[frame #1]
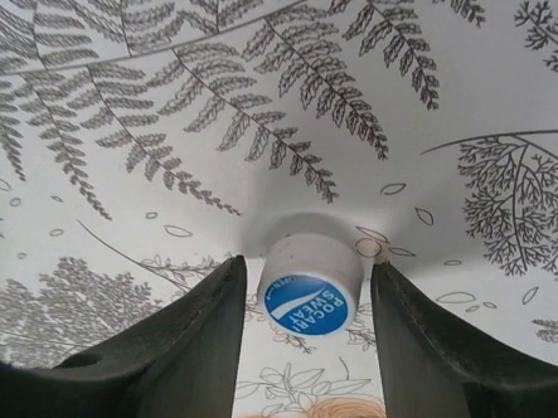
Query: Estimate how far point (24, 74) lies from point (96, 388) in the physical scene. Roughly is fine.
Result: about 11 centimetres
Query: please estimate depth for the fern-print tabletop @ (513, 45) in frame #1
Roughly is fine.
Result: about 10 centimetres
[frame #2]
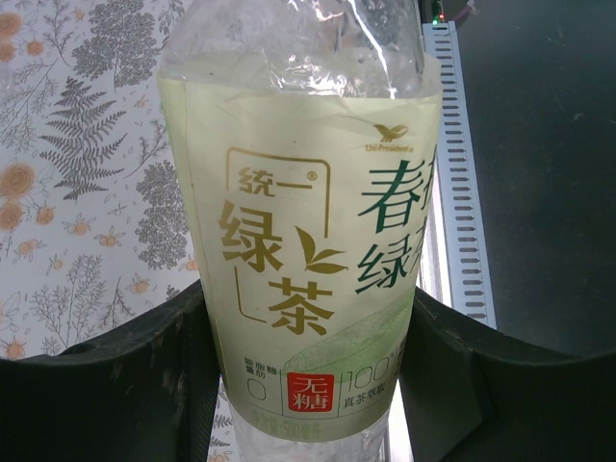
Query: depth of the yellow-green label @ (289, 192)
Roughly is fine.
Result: about 7 centimetres
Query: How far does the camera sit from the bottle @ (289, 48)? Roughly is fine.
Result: about 6 centimetres
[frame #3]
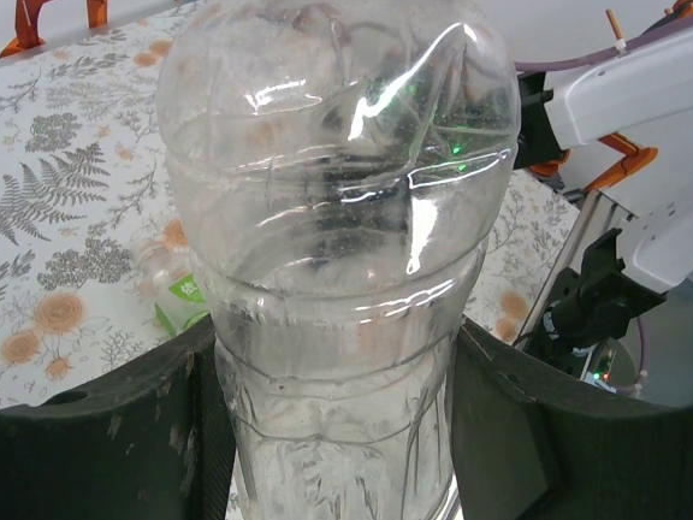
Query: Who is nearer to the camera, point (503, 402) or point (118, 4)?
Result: point (503, 402)
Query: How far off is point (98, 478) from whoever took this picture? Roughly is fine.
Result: about 6 centimetres
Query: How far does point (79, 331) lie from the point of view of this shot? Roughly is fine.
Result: about 43 centimetres
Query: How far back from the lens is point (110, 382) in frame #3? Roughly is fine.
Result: about 8 centimetres
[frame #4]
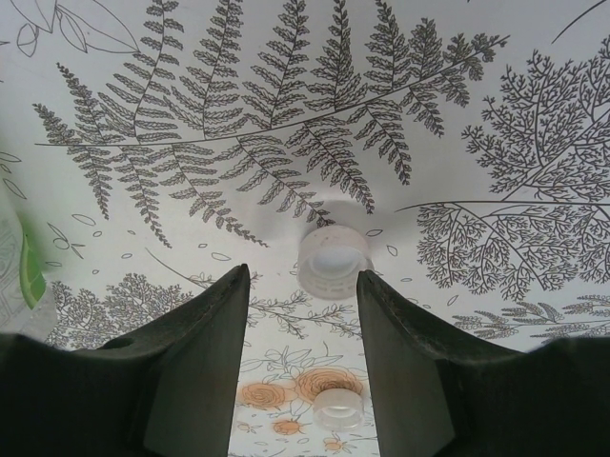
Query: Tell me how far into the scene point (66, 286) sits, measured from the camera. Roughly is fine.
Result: about 18 centimetres
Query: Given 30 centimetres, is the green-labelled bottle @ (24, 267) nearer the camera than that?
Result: yes
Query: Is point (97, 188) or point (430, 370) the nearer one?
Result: point (430, 370)
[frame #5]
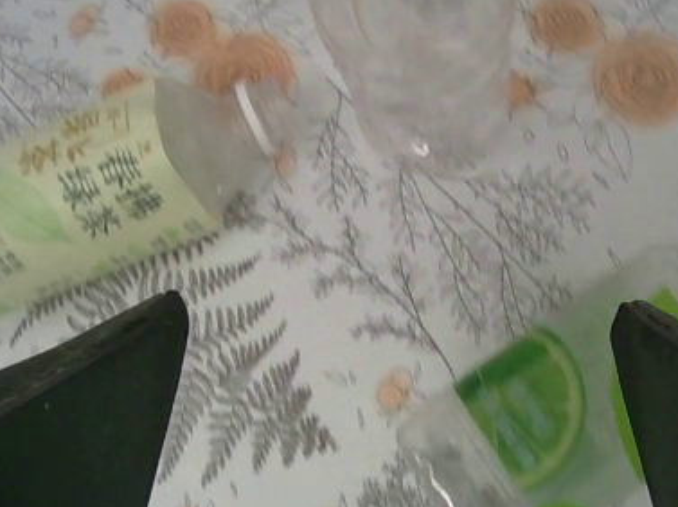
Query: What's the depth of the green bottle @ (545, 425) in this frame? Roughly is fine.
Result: about 20 centimetres
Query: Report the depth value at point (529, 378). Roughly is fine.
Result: about 21 centimetres
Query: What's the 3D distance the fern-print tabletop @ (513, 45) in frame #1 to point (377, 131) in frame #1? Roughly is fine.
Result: about 4 centimetres
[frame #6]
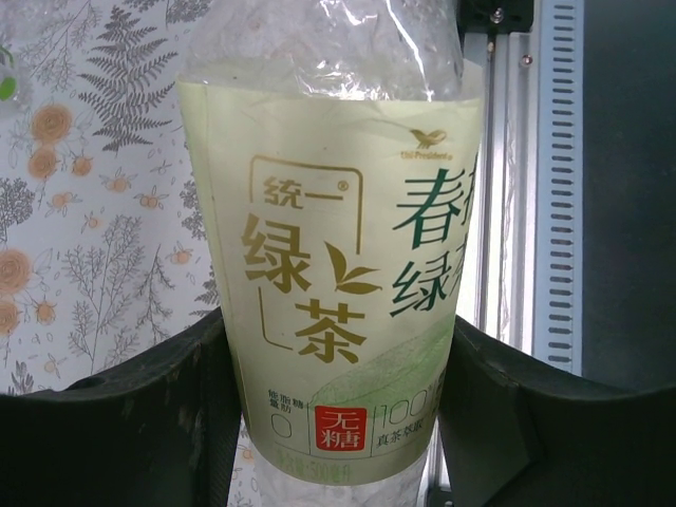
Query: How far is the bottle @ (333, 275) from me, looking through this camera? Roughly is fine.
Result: about 8 centimetres
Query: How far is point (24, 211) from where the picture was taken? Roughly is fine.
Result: about 39 centimetres
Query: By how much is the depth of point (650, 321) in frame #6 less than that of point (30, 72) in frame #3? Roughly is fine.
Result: 23 centimetres
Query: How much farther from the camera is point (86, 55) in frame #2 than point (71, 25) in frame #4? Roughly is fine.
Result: 34 centimetres
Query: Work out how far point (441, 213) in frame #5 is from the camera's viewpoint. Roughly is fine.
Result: about 28 centimetres
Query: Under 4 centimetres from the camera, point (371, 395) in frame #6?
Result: no
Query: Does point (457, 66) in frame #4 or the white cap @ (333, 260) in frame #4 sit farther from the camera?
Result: the white cap @ (333, 260) in frame #4
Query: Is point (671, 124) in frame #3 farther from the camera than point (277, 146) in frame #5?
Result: yes
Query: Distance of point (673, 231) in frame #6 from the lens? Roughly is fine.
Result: about 36 centimetres
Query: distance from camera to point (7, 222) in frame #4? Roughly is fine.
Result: about 14 centimetres
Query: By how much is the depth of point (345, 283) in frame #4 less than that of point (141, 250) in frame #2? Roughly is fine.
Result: 23 centimetres
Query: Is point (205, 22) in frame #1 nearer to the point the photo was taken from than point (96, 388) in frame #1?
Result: no
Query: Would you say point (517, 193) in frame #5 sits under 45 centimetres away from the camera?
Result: yes
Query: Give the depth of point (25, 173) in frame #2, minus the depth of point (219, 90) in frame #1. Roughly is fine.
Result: 29 centimetres
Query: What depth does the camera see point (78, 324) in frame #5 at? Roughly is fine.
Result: about 31 centimetres
